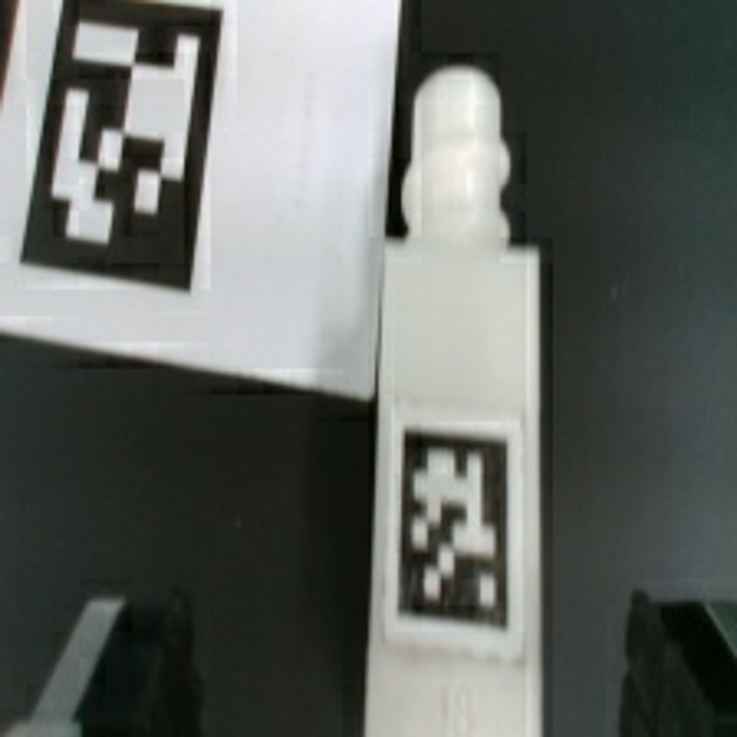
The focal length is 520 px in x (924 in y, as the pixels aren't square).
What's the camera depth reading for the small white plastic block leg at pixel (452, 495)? ~10 cm
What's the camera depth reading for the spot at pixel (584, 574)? ~12 cm
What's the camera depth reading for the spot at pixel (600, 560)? ~12 cm
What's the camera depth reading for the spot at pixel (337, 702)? ~12 cm
